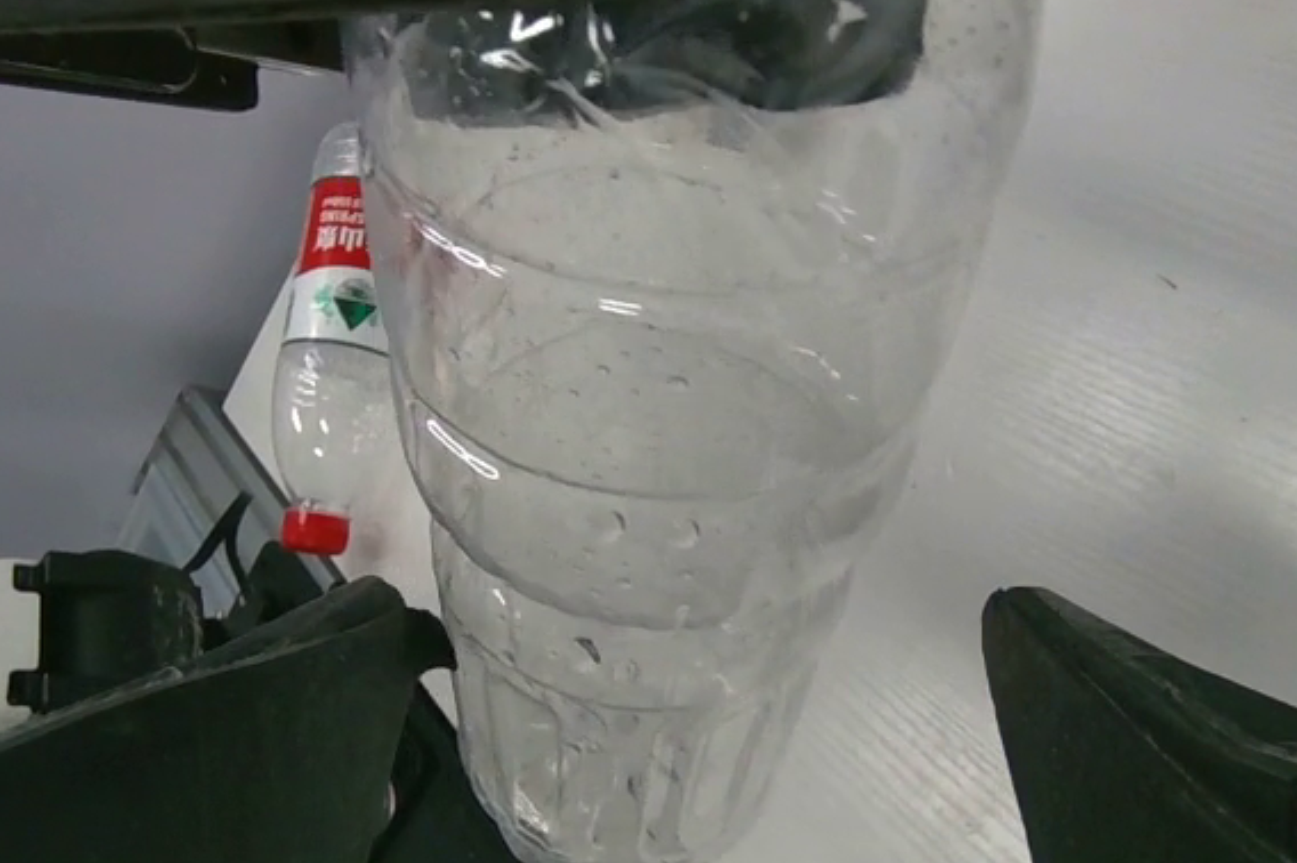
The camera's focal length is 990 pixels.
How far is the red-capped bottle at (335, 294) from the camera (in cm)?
53.6
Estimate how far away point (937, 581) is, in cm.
32.8
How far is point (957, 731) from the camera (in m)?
0.312
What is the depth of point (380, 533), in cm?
52.0
